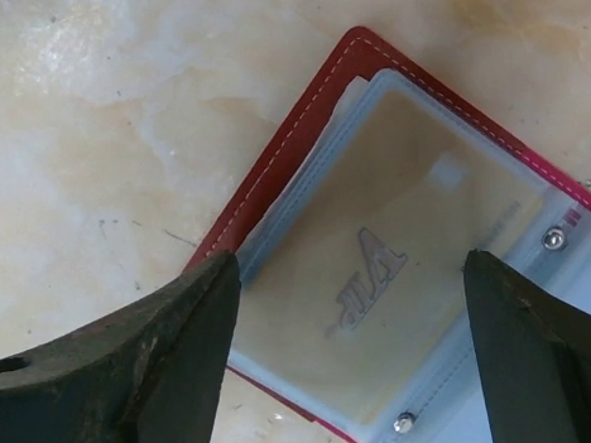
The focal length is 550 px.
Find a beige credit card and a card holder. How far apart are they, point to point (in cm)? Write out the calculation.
Beige credit card: at (351, 307), depth ≈ 16.1 cm
Card holder: at (414, 187), depth ≈ 15.4 cm
Difference across the image ≈ 4.0 cm
Depth difference = 16.1 - 15.4 = 0.7 cm
Distance = sqrt(difference across the image^2 + depth difference^2) = sqrt(4.0^2 + 0.7^2) = 4.1 cm
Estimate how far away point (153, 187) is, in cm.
15.6
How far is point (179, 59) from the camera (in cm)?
14.9
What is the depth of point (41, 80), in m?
0.15
